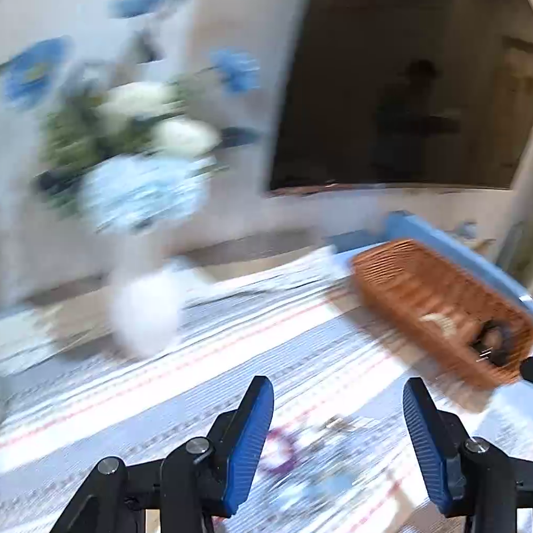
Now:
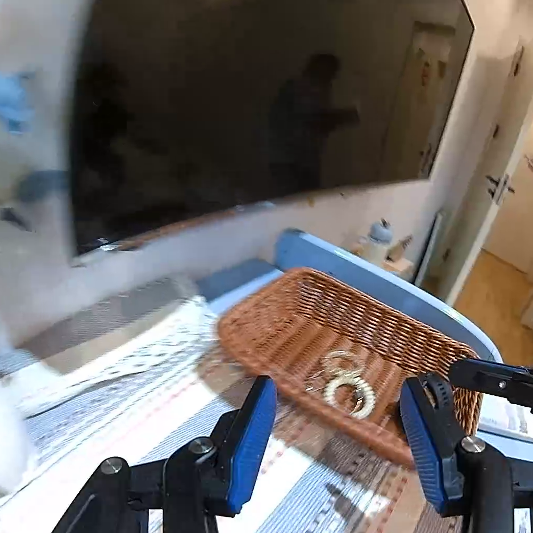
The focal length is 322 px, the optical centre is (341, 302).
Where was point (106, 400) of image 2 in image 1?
[245, 306]
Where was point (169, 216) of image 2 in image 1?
[334, 178]
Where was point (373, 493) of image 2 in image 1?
[446, 400]
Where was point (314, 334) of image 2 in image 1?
[415, 286]
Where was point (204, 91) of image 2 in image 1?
[367, 99]
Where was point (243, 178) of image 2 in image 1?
[381, 162]
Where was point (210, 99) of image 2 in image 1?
[370, 105]
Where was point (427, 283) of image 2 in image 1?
hidden
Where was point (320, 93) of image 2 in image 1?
[436, 109]
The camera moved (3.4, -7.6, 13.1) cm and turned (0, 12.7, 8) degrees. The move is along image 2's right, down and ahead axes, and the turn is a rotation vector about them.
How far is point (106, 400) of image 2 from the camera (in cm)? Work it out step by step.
Same point in image 1: (245, 306)
Lens distortion: too large to triangulate
Estimated depth ≈ 25.9 cm
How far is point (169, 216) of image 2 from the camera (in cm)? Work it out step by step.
Same point in image 1: (334, 178)
Lens distortion: too large to triangulate
Estimated depth ≈ 24.7 cm
